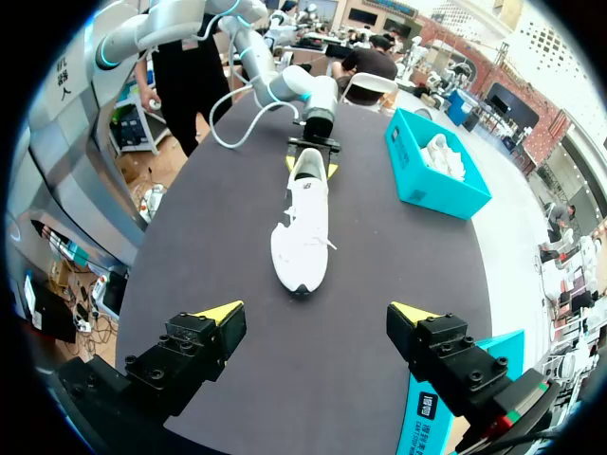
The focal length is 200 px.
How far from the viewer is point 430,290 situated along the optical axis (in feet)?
1.349

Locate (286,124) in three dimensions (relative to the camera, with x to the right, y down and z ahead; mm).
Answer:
(-109, -386, 632)

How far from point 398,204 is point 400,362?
1.336 ft

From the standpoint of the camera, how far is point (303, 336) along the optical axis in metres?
0.326

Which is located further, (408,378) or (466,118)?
(466,118)

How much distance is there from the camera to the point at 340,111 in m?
0.754

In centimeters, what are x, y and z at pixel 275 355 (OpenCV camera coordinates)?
(-7.4, 21.7, 30.0)

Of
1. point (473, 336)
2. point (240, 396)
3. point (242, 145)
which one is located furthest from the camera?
point (242, 145)

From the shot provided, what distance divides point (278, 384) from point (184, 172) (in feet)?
1.860

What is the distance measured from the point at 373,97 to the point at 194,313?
2.053m

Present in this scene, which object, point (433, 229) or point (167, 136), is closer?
point (433, 229)

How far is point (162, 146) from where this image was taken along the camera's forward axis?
1501 mm

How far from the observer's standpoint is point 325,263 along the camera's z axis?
35.1 centimetres

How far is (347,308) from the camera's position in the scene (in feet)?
1.197

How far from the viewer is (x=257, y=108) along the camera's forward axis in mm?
672

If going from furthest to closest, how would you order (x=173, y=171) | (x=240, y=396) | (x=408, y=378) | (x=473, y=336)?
(x=173, y=171)
(x=473, y=336)
(x=408, y=378)
(x=240, y=396)

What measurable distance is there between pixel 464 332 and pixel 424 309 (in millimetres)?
390

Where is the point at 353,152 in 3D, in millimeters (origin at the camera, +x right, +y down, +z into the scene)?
(116, -263, 605)

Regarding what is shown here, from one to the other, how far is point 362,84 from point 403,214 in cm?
152.0

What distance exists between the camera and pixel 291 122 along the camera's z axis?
643mm

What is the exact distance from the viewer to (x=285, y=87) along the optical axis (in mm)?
438

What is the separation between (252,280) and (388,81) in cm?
181.8
